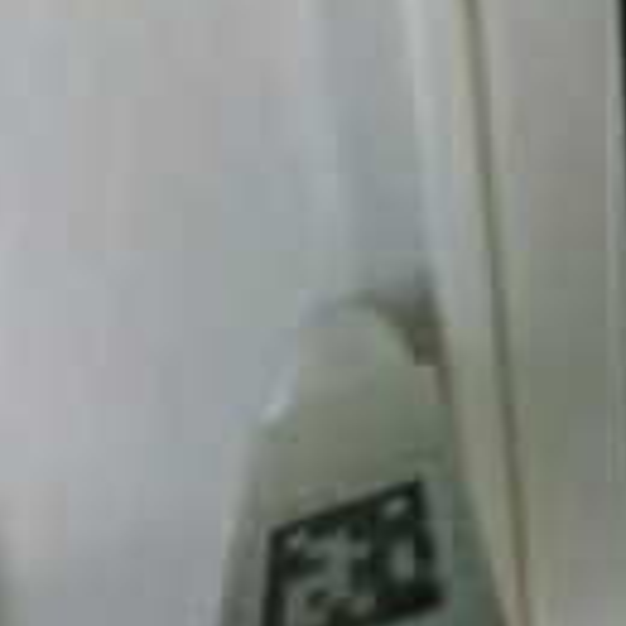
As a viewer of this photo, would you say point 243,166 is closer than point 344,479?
No

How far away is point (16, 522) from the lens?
15.0 centimetres

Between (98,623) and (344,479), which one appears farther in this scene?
(98,623)

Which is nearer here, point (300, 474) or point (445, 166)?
point (300, 474)

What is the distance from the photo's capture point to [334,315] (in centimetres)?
14.3

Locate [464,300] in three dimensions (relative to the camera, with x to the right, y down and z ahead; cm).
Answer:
(2.7, -0.1, 13.6)

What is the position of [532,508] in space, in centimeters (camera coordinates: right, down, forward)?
(3.7, 1.8, 12.4)

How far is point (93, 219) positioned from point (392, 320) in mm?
55

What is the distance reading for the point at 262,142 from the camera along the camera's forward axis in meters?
0.14

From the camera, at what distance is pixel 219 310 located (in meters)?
0.14

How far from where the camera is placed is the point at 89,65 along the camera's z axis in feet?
0.46

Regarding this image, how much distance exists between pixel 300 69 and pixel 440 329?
0.121 ft

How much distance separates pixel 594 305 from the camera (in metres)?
0.12

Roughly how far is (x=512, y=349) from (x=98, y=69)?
0.251 ft

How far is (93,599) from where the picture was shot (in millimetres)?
152

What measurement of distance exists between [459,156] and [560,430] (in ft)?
0.12

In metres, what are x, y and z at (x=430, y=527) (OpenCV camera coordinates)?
(0.015, 0.016, 0.097)

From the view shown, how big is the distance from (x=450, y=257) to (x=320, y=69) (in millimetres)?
31

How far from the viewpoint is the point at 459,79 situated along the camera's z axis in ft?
0.45

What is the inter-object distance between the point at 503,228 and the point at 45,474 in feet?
0.29

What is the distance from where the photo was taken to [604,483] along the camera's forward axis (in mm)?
123
